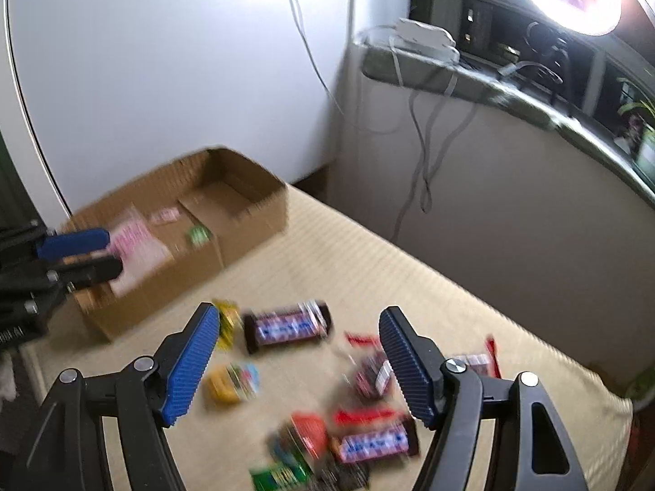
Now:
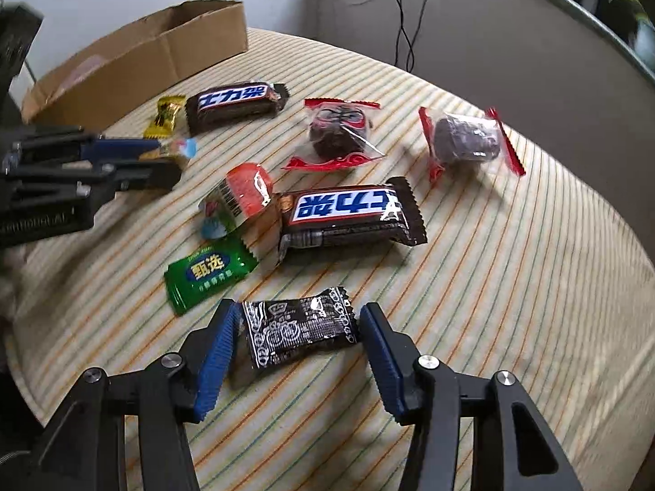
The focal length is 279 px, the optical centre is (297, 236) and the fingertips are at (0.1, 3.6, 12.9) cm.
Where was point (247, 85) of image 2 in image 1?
[298, 315]
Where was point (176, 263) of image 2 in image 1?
[260, 471]
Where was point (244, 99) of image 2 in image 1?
[299, 338]
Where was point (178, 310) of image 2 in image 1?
out of view
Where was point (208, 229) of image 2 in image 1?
[283, 456]
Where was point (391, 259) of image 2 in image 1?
[395, 463]
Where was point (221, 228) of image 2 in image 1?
[292, 457]
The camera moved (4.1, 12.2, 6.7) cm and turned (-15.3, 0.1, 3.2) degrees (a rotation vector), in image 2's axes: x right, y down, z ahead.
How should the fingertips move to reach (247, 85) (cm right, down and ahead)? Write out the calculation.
Same point in image 1: (298, 315)
Lens distortion: too large to triangulate
Depth by eye ≈ 19.2 cm
Right of the camera ≈ -3.9 cm
Down from the camera ≈ -11.8 cm
Offset = (right, down, depth) - fingertips = (-3.9, -11.8, 19.2) - (0.1, 3.6, 12.9) = (-4.0, -15.4, 6.3) cm
Between the fingers? no
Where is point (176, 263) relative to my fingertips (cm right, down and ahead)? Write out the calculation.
Same point in image 1: (260, 471)
Lens distortion: too large to triangulate
Depth by eye ≈ 12.9 cm
Right of the camera ≈ -6.0 cm
Down from the camera ≈ 1.3 cm
Offset = (right, down, depth) - fingertips = (-6.0, 1.3, 12.9) - (0.1, 3.6, 12.9) = (-6.1, -2.3, 0.0) cm
Between the fingers? no
